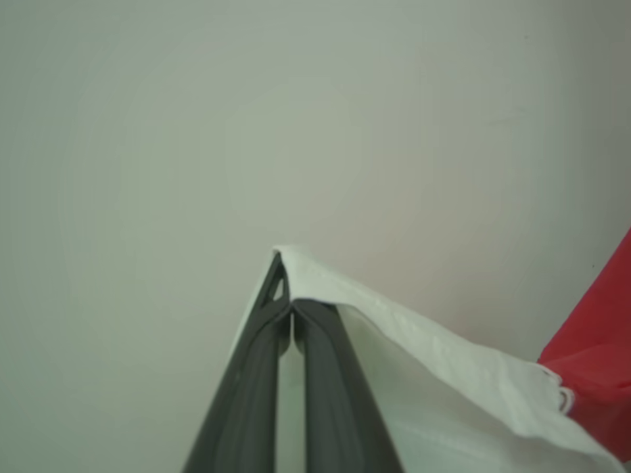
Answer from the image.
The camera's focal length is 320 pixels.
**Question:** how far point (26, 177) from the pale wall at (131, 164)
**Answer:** 10.0 cm

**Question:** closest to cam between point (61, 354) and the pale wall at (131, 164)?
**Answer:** point (61, 354)

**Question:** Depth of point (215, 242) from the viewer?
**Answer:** 37.5 cm

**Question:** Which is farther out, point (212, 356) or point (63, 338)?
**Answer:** point (212, 356)

